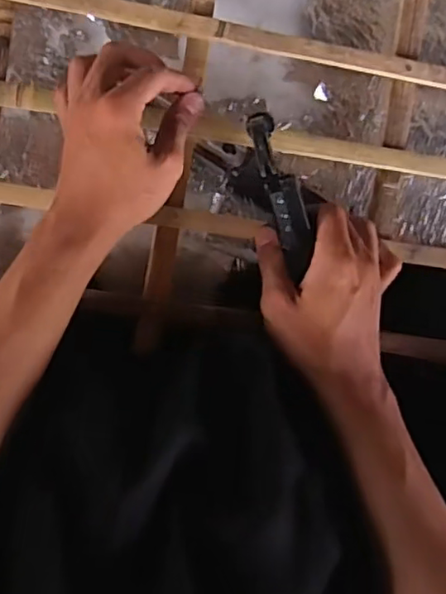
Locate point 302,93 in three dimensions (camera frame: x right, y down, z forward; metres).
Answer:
(0.066, -0.176, 0.508)

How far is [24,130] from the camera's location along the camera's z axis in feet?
1.569

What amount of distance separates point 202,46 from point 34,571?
0.375m

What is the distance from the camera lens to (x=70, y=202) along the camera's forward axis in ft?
1.291

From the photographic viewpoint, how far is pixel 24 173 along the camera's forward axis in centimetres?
47.9

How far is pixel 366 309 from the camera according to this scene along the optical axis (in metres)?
0.435

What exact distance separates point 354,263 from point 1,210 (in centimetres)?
27.9

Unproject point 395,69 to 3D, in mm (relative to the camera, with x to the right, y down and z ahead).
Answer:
(137, -185, 484)

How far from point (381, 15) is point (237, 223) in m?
0.230

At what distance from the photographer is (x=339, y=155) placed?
0.481 m

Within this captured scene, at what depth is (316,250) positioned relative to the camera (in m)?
0.434

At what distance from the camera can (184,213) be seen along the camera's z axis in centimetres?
47.4

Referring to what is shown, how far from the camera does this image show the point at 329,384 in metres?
0.420

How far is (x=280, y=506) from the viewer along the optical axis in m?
0.374

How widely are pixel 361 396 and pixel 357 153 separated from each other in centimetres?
19.2

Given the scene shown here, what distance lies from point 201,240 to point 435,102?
234 millimetres

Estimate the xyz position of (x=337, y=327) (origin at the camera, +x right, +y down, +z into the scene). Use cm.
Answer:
(7.5, 1.7, 42.3)

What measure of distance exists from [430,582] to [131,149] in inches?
12.32

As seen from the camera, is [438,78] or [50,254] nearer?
[50,254]
